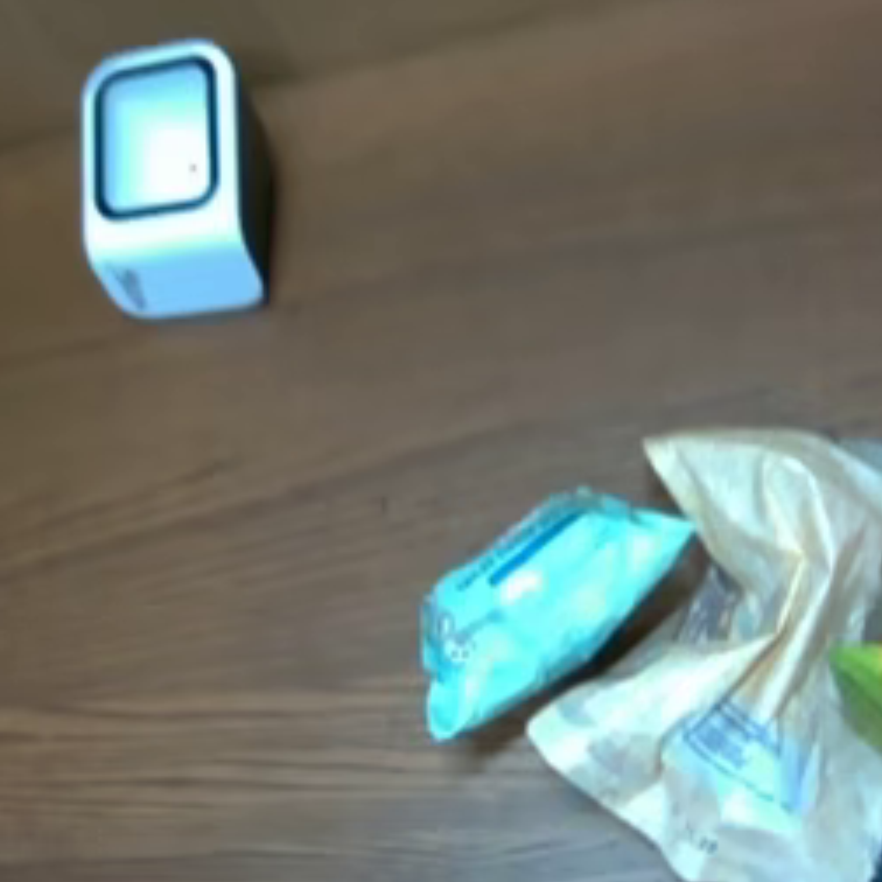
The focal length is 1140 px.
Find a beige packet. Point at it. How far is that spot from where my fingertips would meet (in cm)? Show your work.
Where the fingertips would meet: pixel (313, 863), depth ≈ 9.5 cm
Beige packet: pixel (712, 747), depth ≈ 41.4 cm
Ahead = object depth − fingertip depth = 41.4 − 9.5 = 31.9 cm
Right of the fingertips ≈ 14.5 cm
Down from the fingertips ≈ 7.5 cm
Straight-line distance = √(ahead² + right² + down²) = √(31.9² + 14.5² + 7.5²) = 35.8 cm
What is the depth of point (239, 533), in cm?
56.8
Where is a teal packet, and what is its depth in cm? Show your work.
Location: (523, 610)
Edge pixels: (432, 681), (656, 513)
Span in the image = √((656 − 432)² + (681 − 513)²) = 280 px
Physical span ≈ 11.2 cm
Distance from the camera = focal length × physical span / span in the image = 1140 × 11.2 / 280 = 45.6 cm
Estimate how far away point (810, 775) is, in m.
0.40
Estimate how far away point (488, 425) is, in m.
0.55
